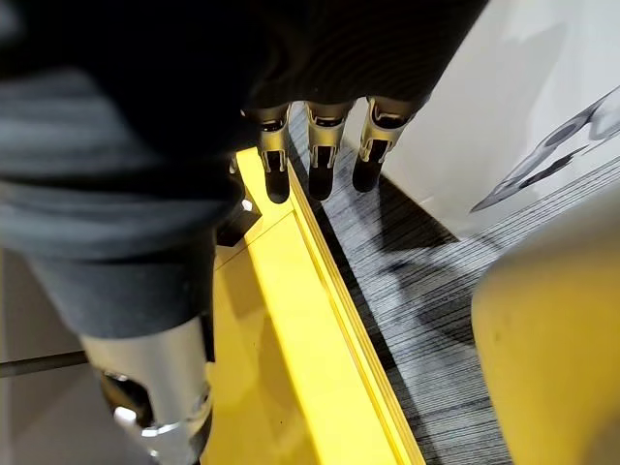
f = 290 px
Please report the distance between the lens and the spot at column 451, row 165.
Maybe 23.2 centimeters.
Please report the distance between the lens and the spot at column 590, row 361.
Maybe 10.0 centimeters.
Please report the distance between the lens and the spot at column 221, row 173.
Maybe 5.5 centimeters.
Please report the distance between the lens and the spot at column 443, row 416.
Maybe 52.3 centimeters.
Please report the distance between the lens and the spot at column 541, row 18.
Maybe 12.4 centimeters.
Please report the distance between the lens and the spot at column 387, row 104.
Maybe 9.9 centimeters.
